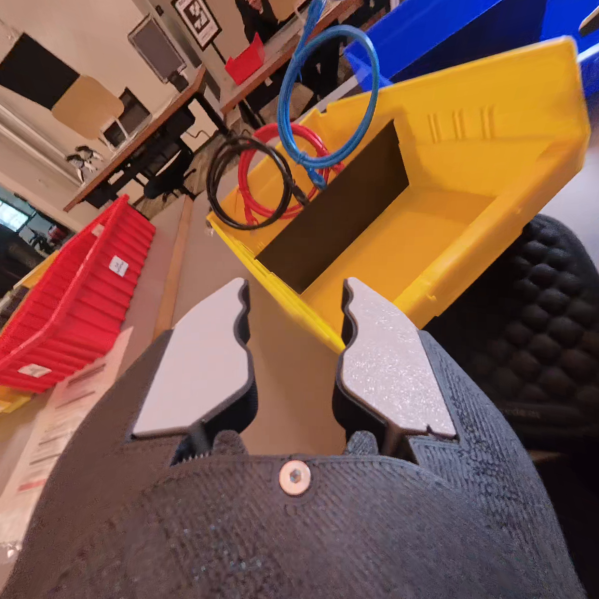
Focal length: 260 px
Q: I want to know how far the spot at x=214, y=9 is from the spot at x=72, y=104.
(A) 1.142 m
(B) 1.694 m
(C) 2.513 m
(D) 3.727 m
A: C
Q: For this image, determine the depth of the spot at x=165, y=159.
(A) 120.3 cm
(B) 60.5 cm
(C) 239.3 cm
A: C
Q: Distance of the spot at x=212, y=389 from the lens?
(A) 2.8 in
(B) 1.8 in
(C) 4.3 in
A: A
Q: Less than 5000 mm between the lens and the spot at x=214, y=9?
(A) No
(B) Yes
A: B
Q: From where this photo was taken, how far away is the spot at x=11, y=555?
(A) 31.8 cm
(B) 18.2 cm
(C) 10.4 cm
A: A
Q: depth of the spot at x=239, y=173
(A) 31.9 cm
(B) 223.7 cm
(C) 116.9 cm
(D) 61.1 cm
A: A
